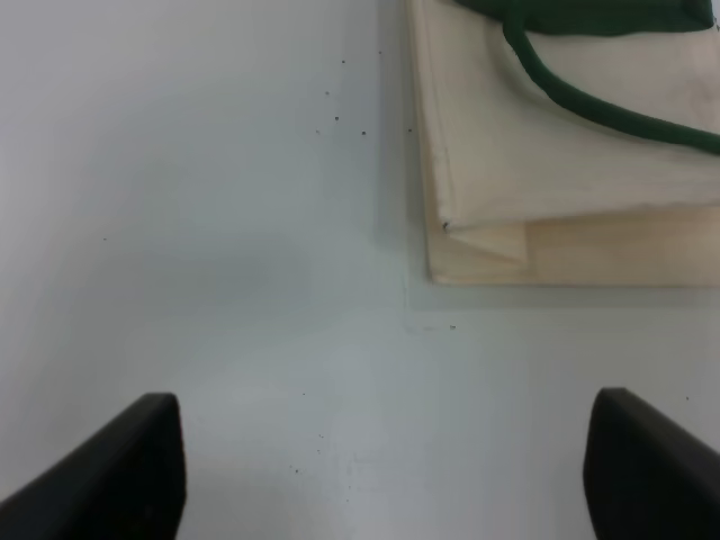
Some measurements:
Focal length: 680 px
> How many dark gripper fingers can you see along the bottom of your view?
There are two dark gripper fingers.
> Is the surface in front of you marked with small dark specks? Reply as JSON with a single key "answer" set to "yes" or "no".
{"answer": "yes"}
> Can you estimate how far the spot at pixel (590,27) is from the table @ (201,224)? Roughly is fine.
Approx. 308 mm.
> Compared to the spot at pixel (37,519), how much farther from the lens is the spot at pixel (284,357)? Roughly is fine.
Approx. 311 mm.
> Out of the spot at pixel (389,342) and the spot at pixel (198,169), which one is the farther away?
The spot at pixel (198,169).
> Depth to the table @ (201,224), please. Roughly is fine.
Approx. 440 mm.
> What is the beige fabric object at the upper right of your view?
Seems to be a cloth bag
